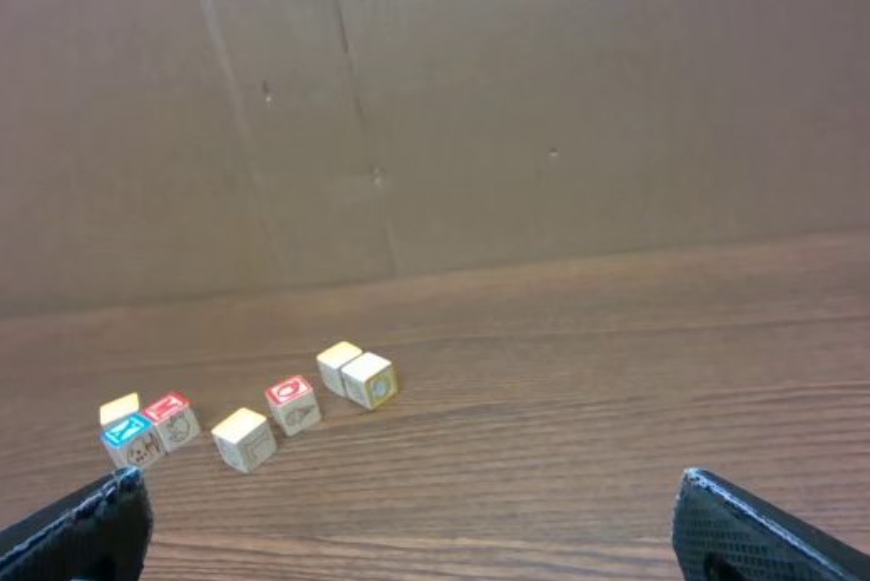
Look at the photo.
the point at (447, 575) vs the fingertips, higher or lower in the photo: Lower.
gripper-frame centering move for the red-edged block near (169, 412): 190 millimetres to the left, 188 millimetres down.
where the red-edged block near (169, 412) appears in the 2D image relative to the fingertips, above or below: Above.
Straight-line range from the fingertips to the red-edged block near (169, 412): 386 millimetres.
